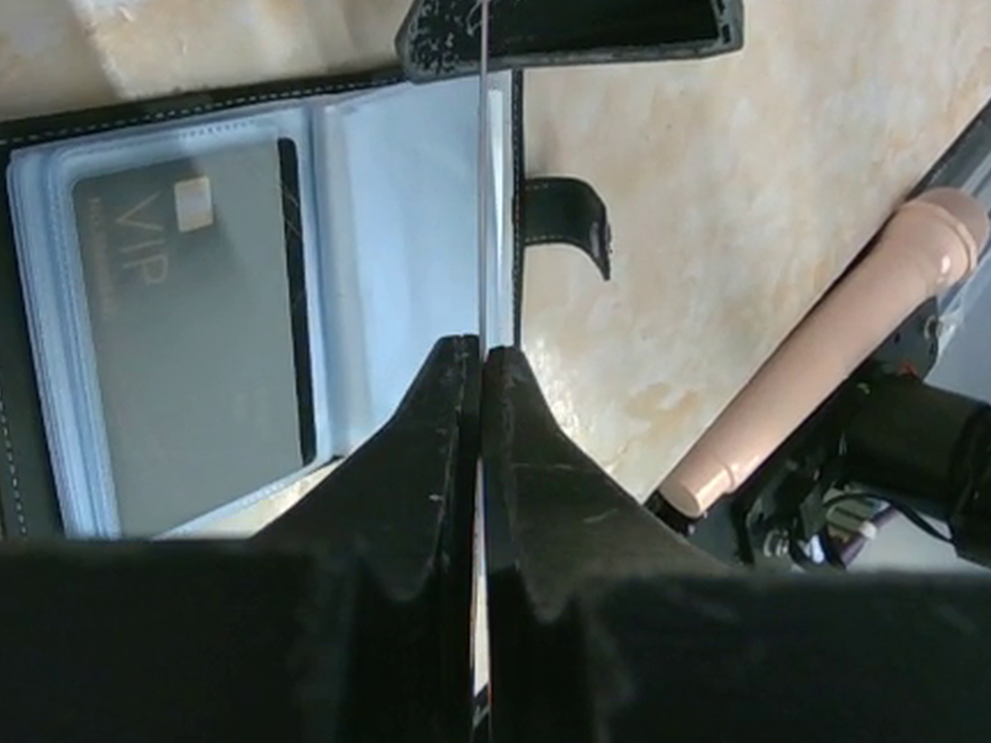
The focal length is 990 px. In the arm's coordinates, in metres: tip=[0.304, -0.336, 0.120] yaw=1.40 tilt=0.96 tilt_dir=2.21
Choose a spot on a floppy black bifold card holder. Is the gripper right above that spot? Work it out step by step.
Floppy black bifold card holder: at (370, 138)
Where the gripper would land: (173, 260)
Error right in the image ≈ 0.054 m
Error up in the image ≈ 0.022 m
Image right, in the arm's axes = (cos(yaw), sin(yaw)) = (cos(1.40), sin(1.40)) = (0.170, 0.985)
Image up, in the arm's axes = (-sin(yaw), cos(yaw)) = (-0.985, 0.170)
Move = error right · image right + error up · image up = 0.054 · (0.170, 0.985) + 0.022 · (-0.985, 0.170) = (-0.012, 0.057) m
Goal = tip + move = (0.304, -0.336) + (-0.012, 0.057) = (0.292, -0.279) m
Length of the move = √((-0.012)² + 0.057²) = 0.058 m
Lined up (within 0.02 m)? 0.058 ≥ 0.02, so no
